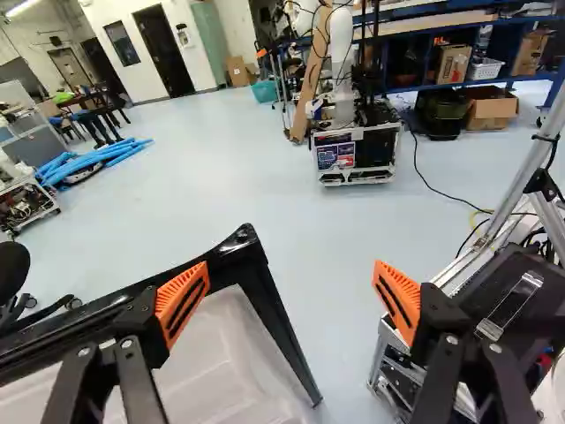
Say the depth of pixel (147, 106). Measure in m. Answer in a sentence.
Pixel (147, 106) sits 6.788 m from the camera.
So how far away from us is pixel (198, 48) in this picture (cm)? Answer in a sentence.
The camera is separated from pixel (198, 48) by 549.0 cm.
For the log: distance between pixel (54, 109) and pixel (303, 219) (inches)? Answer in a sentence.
The distance separating pixel (54, 109) and pixel (303, 219) is roughly 246.2 in.
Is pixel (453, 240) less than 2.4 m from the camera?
Yes.
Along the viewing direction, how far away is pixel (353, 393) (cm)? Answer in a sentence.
Pixel (353, 393) sits 70.8 cm from the camera.
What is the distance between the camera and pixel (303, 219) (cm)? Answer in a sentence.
Relative to the camera, pixel (303, 219) sits at a depth of 142.3 cm.
